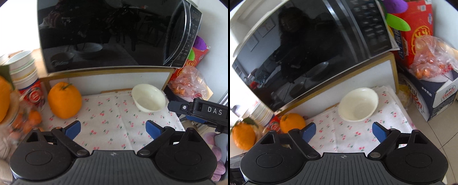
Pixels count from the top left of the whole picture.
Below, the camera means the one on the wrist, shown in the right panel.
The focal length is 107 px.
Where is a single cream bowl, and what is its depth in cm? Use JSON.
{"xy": [358, 104], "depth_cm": 33.3}
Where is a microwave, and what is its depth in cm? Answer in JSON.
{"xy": [309, 47], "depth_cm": 22.2}
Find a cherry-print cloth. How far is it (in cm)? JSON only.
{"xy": [344, 136], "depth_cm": 28.1}
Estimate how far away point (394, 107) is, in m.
0.263
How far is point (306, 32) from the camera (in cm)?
19.8
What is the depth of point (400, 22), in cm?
22.0
